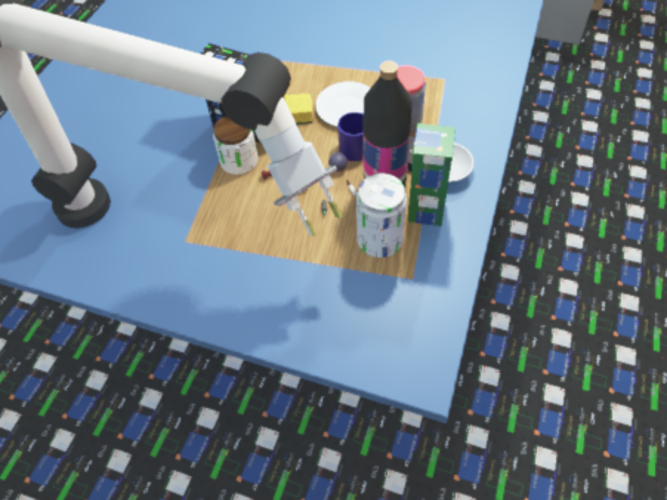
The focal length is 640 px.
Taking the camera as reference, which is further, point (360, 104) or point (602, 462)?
point (602, 462)

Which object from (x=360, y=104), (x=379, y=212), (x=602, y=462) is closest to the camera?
(x=379, y=212)

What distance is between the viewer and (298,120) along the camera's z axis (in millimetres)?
1417

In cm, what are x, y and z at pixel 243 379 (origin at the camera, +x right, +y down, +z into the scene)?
(-24.8, 35.3, 179.8)

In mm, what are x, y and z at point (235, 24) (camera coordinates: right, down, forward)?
(-255, -588, 1638)

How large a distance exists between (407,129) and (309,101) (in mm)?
335

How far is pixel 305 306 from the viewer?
1178 mm

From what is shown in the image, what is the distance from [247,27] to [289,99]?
34.4 centimetres

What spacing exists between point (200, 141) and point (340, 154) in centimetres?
32.6

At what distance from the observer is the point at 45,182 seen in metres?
1.189

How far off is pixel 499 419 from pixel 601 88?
1.352 meters

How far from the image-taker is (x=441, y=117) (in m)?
1.424

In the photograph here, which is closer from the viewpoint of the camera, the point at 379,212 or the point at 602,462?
the point at 379,212

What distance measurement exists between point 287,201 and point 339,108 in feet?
1.548

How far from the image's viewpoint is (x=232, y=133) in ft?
4.187

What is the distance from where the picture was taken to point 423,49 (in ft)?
5.097

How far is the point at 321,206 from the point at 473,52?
0.594 metres

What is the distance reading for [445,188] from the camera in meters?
1.163

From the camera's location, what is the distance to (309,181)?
1.051m

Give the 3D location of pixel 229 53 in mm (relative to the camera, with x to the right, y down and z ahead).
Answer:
(-209, -394, 1269)

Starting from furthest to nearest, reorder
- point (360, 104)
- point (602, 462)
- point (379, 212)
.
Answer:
point (602, 462) → point (360, 104) → point (379, 212)

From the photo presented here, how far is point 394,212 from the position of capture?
1116 mm
